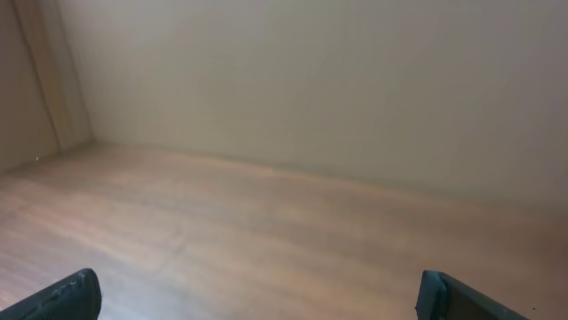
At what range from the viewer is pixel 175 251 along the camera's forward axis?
20.18 inches

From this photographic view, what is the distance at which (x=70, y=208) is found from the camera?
2.118 feet

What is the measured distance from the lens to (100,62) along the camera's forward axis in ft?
3.009

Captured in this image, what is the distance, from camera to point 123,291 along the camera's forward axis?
437 mm

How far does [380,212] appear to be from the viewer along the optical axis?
0.586 meters

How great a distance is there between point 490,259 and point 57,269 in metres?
0.621

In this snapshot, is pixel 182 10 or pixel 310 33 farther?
pixel 182 10

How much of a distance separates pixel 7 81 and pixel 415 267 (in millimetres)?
1038

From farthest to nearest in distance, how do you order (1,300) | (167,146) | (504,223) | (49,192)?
(167,146) → (49,192) → (504,223) → (1,300)

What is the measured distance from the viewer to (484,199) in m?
0.608

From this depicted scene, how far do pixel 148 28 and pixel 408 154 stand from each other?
0.659m

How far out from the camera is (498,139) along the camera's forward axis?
0.568m

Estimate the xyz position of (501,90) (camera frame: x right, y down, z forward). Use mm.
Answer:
(337, -108, 540)

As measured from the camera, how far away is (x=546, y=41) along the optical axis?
494 millimetres

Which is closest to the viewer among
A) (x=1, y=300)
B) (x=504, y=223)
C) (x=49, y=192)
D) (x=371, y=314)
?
(x=371, y=314)

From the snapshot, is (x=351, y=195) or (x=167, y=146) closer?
(x=351, y=195)

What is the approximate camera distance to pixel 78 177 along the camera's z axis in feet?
2.560

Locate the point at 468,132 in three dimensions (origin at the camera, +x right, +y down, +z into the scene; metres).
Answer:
(0.311, -0.047, 0.584)

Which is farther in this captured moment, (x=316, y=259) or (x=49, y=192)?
(x=49, y=192)

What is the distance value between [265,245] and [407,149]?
12.78 inches

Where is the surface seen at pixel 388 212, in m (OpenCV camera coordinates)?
(0.178, 0.091, 0.585)

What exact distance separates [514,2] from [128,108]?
2.943 ft

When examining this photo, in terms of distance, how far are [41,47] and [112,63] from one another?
0.679 feet
